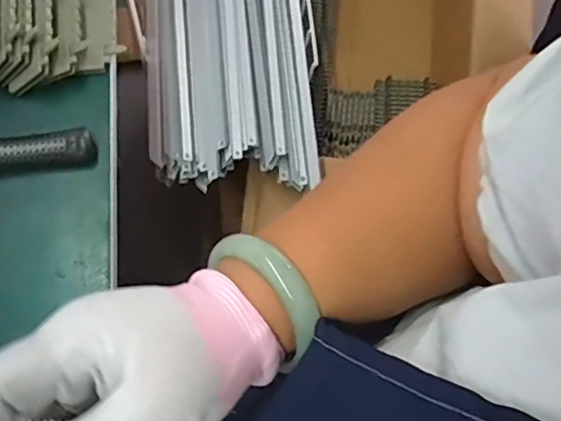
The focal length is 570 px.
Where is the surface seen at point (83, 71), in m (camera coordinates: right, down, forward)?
(-0.149, -0.104, 0.432)

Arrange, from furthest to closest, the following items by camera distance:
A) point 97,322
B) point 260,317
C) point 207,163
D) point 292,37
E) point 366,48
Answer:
point 366,48
point 292,37
point 207,163
point 260,317
point 97,322

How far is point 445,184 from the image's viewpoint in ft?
0.94

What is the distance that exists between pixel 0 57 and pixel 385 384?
1.176 ft

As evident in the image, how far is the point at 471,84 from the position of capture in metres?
0.33

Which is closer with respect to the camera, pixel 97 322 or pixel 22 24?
pixel 97 322

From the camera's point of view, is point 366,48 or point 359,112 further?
point 366,48

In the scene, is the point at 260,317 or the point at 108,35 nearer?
the point at 260,317

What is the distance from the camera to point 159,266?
75.7cm

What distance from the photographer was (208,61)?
0.63 meters

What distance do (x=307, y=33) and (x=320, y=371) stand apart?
0.52m

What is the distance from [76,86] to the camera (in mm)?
434

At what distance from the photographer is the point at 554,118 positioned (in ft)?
0.69

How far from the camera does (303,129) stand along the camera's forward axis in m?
0.62

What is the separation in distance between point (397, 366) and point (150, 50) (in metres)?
0.51

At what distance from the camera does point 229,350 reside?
22.7 cm

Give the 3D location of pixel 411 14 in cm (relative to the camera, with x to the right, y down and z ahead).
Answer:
(20.6, -31.2, 98.6)

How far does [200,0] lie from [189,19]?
0.095 feet

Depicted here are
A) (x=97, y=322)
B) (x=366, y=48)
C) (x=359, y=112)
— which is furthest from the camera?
(x=366, y=48)

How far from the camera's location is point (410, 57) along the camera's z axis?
0.95m

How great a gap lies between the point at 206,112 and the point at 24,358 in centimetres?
43.5

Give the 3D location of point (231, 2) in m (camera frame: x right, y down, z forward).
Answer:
(-0.057, -0.230, 0.662)

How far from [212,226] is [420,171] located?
25.42 inches
